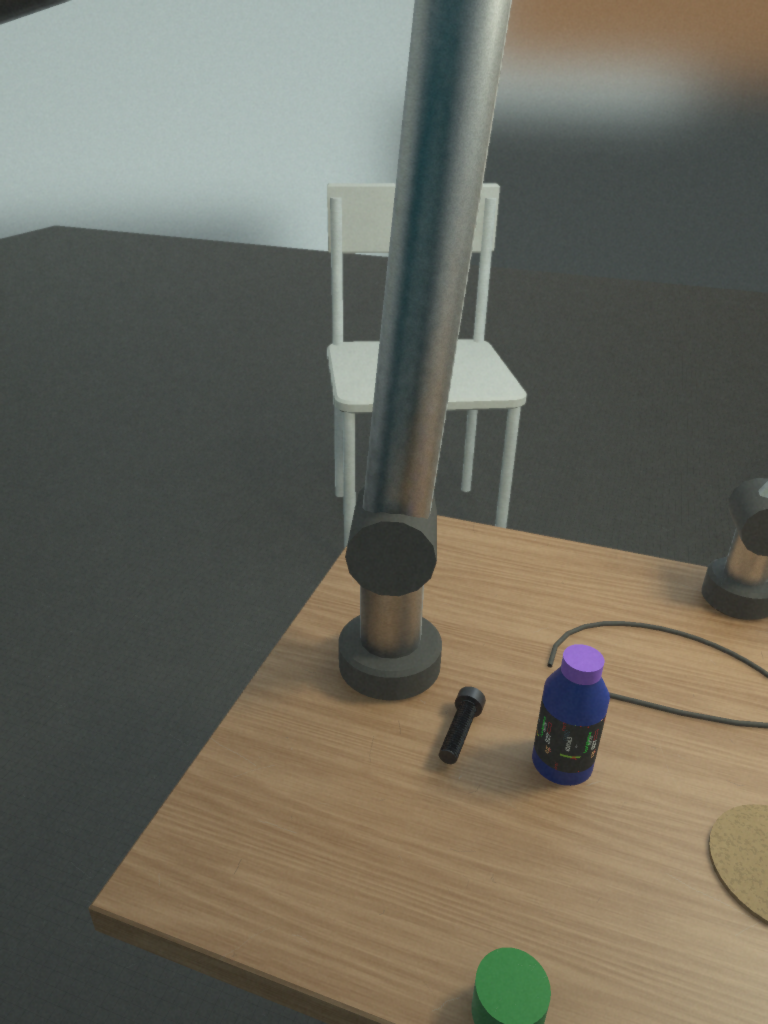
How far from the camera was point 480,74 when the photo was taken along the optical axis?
431 millimetres

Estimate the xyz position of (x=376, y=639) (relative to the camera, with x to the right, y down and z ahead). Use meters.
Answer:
(-0.007, 0.112, 0.653)

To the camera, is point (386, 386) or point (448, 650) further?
point (448, 650)

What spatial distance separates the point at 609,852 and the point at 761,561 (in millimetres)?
359

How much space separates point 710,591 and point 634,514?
140.5 centimetres

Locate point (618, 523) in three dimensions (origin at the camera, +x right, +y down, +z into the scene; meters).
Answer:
(0.660, 0.032, 2.090)

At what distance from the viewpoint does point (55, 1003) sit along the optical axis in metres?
1.00

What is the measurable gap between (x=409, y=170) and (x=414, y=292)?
0.07 metres

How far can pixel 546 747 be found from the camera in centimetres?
58.0

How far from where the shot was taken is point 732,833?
549mm

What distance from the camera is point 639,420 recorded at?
8.889 ft

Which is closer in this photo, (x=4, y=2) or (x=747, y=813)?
(x=4, y=2)

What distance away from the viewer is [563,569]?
843 millimetres

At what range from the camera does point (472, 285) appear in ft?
14.27

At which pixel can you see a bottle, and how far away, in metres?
[571, 717], 0.551 metres

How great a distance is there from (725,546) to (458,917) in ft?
5.72

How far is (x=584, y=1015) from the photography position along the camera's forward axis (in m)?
0.45

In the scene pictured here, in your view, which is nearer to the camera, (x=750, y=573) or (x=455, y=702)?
(x=455, y=702)
